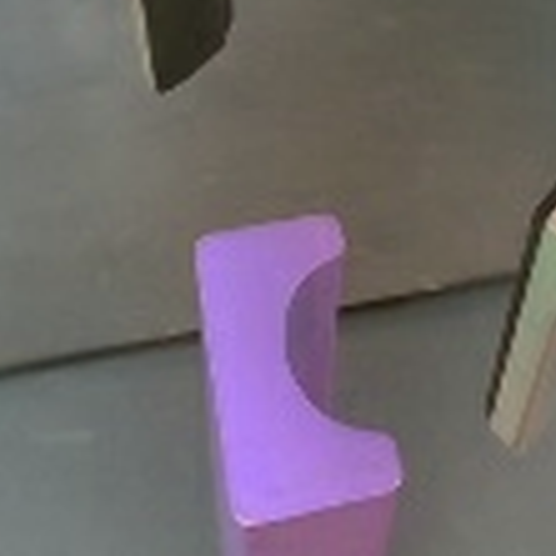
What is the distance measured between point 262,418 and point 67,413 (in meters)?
0.197

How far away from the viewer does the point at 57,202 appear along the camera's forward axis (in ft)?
1.107

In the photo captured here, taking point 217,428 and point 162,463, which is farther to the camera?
point 162,463

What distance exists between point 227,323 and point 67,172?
0.597 ft

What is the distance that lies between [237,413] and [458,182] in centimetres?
22.4

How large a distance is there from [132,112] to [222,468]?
0.612ft

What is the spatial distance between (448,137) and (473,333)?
69 millimetres

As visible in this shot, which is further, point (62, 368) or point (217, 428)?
point (62, 368)

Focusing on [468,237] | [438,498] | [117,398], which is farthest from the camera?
[468,237]

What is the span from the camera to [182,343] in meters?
0.359

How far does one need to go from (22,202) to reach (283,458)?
0.212 metres

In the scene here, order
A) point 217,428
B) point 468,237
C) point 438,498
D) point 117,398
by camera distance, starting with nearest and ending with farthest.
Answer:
1. point 217,428
2. point 438,498
3. point 117,398
4. point 468,237

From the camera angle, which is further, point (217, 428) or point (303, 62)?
point (303, 62)

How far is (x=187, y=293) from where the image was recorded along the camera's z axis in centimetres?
35.0

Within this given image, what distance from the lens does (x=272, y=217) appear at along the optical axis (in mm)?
352

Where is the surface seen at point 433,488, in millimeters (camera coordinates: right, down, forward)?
(66, 67, 325)

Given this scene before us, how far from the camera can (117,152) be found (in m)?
0.339

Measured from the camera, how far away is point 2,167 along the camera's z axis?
333mm

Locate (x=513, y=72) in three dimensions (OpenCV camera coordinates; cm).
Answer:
(10.8, -7.0, 36.0)

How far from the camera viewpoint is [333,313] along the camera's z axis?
20.3 cm

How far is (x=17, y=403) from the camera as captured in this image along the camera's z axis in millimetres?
343

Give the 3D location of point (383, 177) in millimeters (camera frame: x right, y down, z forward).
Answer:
(48, -34, 357)

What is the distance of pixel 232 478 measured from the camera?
15.8cm
